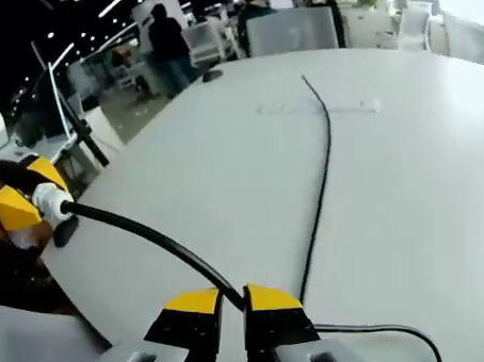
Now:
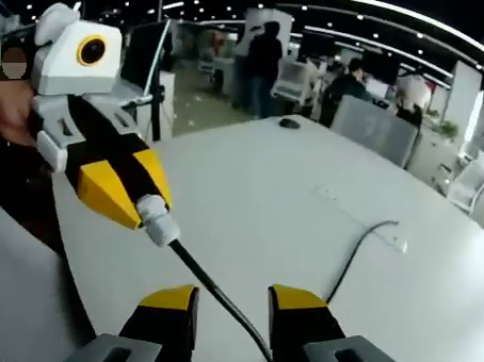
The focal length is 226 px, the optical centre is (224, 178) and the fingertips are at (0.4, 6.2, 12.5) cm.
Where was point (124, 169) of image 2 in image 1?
[19, 182]
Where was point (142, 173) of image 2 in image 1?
[34, 175]
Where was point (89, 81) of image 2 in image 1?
out of view
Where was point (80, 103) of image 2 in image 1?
out of view
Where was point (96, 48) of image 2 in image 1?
out of view
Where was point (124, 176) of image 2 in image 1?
[20, 186]
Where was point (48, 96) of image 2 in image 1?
out of view
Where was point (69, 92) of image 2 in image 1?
out of view
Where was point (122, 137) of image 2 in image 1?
[19, 164]
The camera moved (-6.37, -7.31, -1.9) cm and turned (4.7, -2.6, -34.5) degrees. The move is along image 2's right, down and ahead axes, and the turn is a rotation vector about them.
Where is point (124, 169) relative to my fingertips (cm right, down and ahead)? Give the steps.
Same point in image 1: (19, 182)
Lens distortion: too large to triangulate
Depth by eye ≈ 13.9 cm
Right of the camera ≈ -6.6 cm
Down from the camera ≈ -0.6 cm
From the fingertips = (right, down, depth) - fingertips = (-6.6, -0.6, 13.9) - (0.4, 6.2, 12.5) = (-7.0, -6.8, 1.4) cm
Between the fingers? no
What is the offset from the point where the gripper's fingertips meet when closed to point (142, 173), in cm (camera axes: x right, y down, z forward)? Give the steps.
Same point in image 1: (34, 175)
Lens distortion: too large to triangulate
Depth by eye ≈ 13.9 cm
Right of the camera ≈ -5.3 cm
Down from the camera ≈ -0.4 cm
From the fingertips = (right, down, depth) - fingertips = (-5.3, -0.4, 13.9) - (0.4, 6.2, 12.5) = (-5.7, -6.6, 1.4) cm
Between the fingers? no
